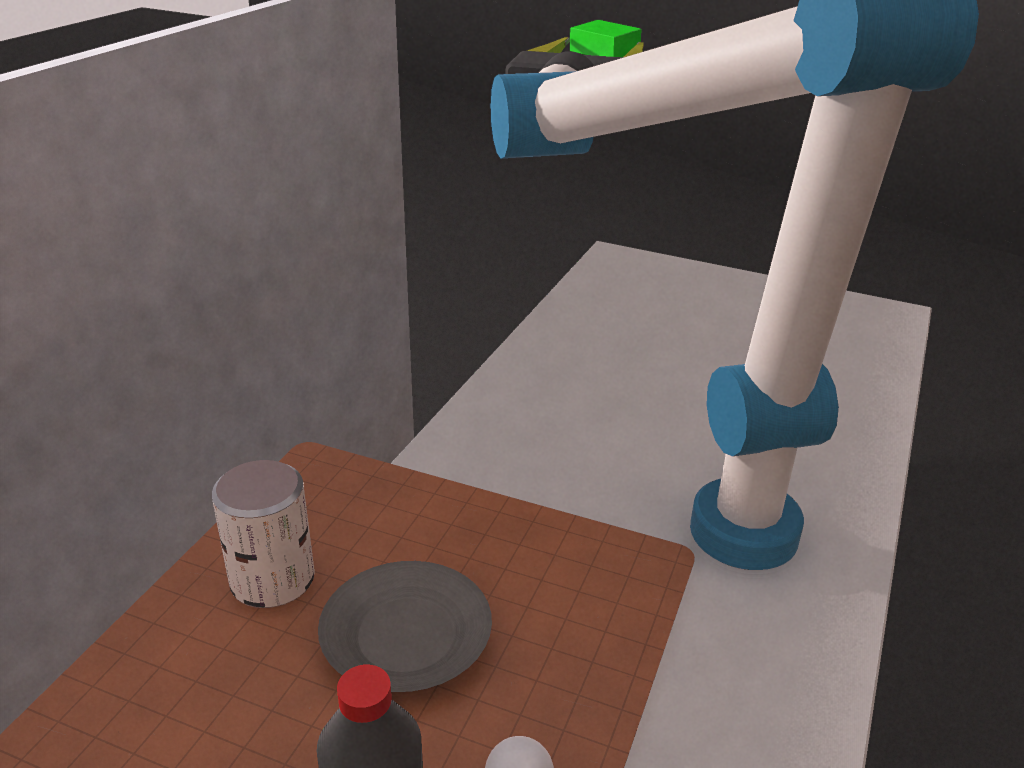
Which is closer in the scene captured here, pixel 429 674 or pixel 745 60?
pixel 745 60

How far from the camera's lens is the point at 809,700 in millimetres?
736

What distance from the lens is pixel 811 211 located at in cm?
67.0

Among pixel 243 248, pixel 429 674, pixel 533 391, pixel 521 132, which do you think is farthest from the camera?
pixel 243 248

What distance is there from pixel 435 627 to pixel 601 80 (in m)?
0.49

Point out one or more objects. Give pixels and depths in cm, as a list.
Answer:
- plate [406, 623]: 78.5 cm
- box [604, 38]: 109.9 cm

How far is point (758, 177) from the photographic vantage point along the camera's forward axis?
3.55 m

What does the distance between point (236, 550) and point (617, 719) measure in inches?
13.19

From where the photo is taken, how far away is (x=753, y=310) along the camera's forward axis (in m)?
1.29

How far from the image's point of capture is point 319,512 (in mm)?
908

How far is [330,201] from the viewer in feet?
4.59

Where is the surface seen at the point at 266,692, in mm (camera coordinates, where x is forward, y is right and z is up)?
(727, -193, -242)

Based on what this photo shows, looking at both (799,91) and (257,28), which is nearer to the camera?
(799,91)

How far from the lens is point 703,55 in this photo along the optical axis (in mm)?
697

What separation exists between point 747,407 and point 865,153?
0.748 ft

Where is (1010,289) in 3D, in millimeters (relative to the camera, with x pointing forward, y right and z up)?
(2820, 1517, 287)

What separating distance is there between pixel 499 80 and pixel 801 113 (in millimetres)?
2758

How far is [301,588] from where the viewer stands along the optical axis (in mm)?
806
